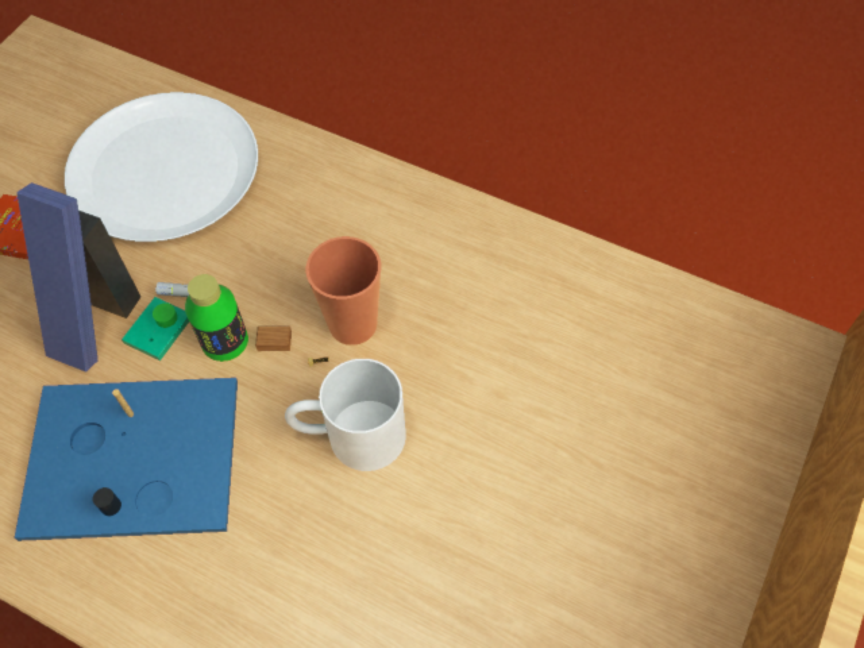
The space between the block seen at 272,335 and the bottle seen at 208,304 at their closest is 1 cm.
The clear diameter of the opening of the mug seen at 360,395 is 7 cm.
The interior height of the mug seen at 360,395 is 9 cm.
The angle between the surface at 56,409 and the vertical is 90 deg.
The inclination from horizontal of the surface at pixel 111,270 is 90 deg.
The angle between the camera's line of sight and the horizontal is 59 deg.
